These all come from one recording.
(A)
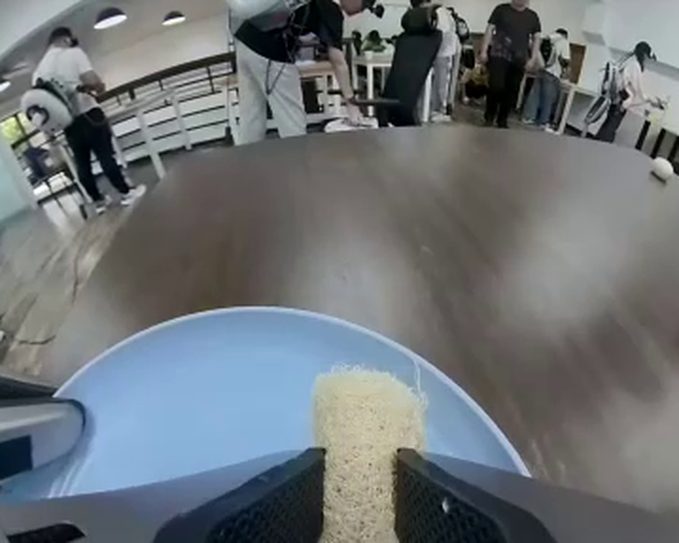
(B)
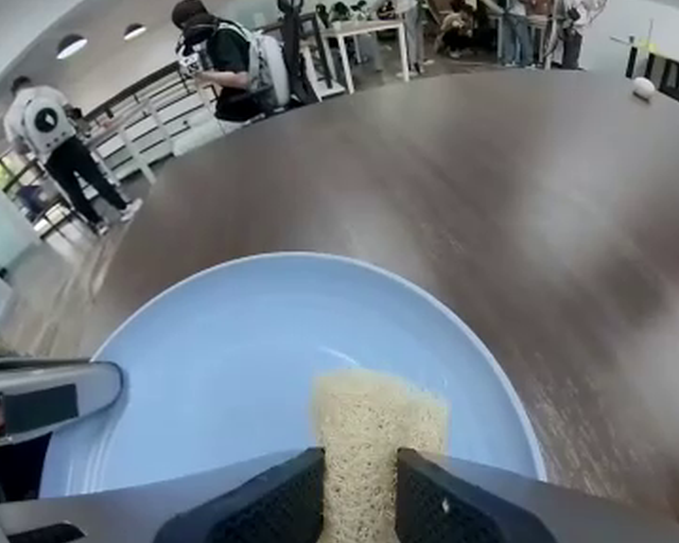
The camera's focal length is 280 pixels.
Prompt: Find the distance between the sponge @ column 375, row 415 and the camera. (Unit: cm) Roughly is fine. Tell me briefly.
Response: Approximately 10 cm.

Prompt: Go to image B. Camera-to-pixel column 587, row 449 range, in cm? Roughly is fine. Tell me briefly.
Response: Maybe 9 cm.

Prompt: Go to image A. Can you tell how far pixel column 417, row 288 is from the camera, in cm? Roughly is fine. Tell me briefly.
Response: 20 cm, roughly.

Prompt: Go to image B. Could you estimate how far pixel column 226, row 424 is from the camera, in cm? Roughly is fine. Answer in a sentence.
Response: Its depth is about 14 cm.

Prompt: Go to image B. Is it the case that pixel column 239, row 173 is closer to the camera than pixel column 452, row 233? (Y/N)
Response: N.

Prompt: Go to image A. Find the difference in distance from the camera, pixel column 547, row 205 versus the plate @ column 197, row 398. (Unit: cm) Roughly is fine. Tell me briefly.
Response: About 15 cm further away.

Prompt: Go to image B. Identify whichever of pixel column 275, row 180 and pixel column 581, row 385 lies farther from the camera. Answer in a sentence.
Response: Pixel column 275, row 180 is more distant.

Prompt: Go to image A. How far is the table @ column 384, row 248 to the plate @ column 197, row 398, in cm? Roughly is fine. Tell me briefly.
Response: Roughly 18 cm.

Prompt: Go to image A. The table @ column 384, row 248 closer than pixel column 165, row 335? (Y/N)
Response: N.

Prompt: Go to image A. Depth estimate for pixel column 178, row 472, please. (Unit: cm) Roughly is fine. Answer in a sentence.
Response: I'd say 12 cm.

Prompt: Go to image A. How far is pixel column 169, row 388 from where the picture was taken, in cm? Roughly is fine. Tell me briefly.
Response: Somewhere near 14 cm.

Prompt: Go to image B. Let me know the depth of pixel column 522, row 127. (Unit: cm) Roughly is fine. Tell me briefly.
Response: Somewhere near 31 cm.

